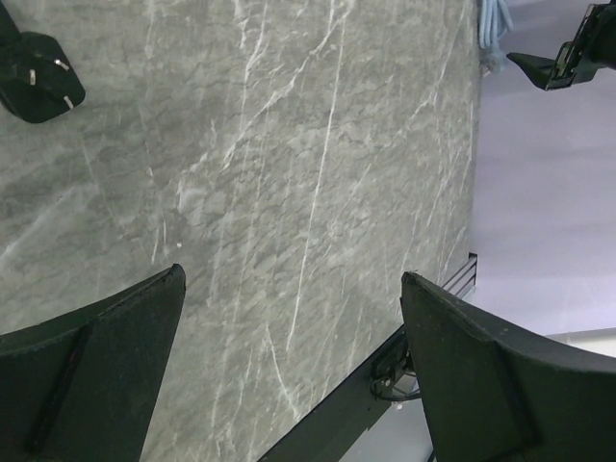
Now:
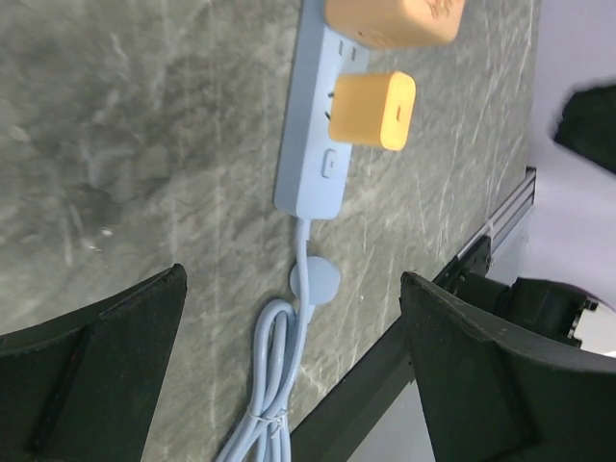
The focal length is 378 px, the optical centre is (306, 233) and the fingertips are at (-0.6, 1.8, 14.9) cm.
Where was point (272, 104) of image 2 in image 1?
[293, 176]
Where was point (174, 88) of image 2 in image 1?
[238, 156]
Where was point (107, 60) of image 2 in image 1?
[206, 134]
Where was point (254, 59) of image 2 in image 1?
[287, 145]
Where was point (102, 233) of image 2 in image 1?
[176, 245]
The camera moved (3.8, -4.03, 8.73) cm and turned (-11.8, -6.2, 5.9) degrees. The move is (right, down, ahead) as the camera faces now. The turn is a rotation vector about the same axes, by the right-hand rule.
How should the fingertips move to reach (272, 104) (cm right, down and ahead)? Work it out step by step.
In image 1: (293, 176)
Lens distortion: small
Without the rotation = (293, 176) rotated by (11.8, 6.2, -5.9) degrees = (324, 92)
Shift in x = 324 - 272 = 52 px
Pixels from centre = 324 - 306 = 18 px
Depth = (focal length * move right - pixels from centre * move ahead) / shift = (378 * 3.8 - 18 * 8.73) / 52 = (1436.4 - 157.14) / 52 = 1279.26 / 52 = 24.6 cm
Right of the camera = (x - centre x) * depth / focal length = (272 - 306) * 24.6 / 378 = -2.2 cm
Down from the camera = (y - centre y) * depth / focal length = (104 - 233) * 24.6 / 378 = -8.4 cm
Offset = (right, down, depth) - fingertips = (-2.2, -8.4, 24.6) - (-0.6, 1.8, 14.9) = (-1.6, -10.2, 9.7) cm
Between the fingers? no
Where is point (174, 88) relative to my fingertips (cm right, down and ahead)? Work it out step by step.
In image 1: (238, 156)
Lens distortion: small
Without the rotation = (238, 156) rotated by (11.8, 6.2, -5.9) degrees = (265, 78)
Shift in x = 265 - 174 = 91 px
Pixels from centre = 265 - 306 = -41 px
Depth = (focal length * move right - pixels from centre * move ahead) / shift = (378 * 3.8 - (-41) * 8.73) / 91 = (1436.4 - (-357.93)) / 91 = 1794.33 / 91 = 19.7 cm
Right of the camera = (x - centre x) * depth / focal length = (174 - 306) * 19.7 / 378 = -6.9 cm
Down from the camera = (y - centre y) * depth / focal length = (88 - 233) * 19.7 / 378 = -7.6 cm
Offset = (right, down, depth) - fingertips = (-6.9, -7.6, 19.7) - (-0.6, 1.8, 14.9) = (-6.3, -9.4, 4.8) cm
Between the fingers? no
